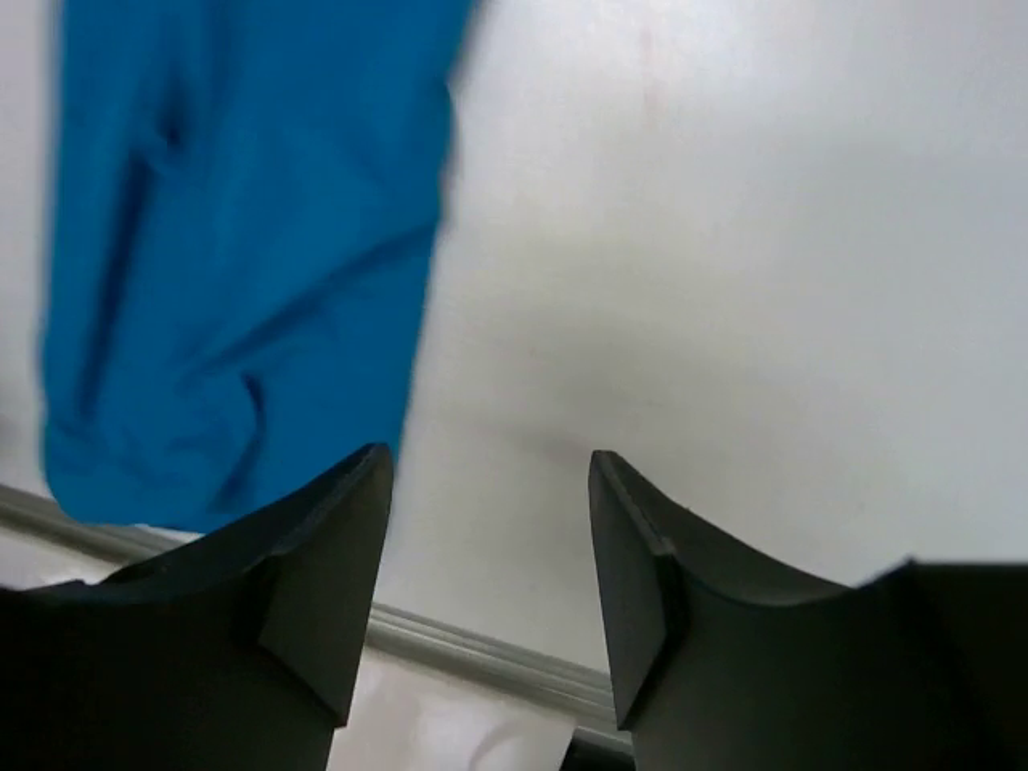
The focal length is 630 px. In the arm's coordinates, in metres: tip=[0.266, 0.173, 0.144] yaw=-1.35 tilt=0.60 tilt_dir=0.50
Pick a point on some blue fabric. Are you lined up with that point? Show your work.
Blue fabric: at (251, 145)
Going straight down, the gripper lands at: (558, 337)
Error right in the image ~ -0.134 m
Error up in the image ~ 0.080 m
Image right, in the arm's axes = (cos(yaw), sin(yaw)) = (cos(-1.35), sin(-1.35)) = (0.219, -0.976)
Image up, in the arm's axes = (-sin(yaw), cos(yaw)) = (0.976, 0.219)
Move = error right * image right + error up * image up = -0.134 * (0.219, -0.976) + 0.080 * (0.976, 0.219) = (0.049, 0.148) m
Target = tip + move = (0.266, 0.173) + (0.049, 0.148) = (0.315, 0.321) m
Length of the move = sqrt(0.049**2 + 0.148**2) = 0.156 m
Lined up (within 0.02 m)? 0.156 >= 0.02, so no
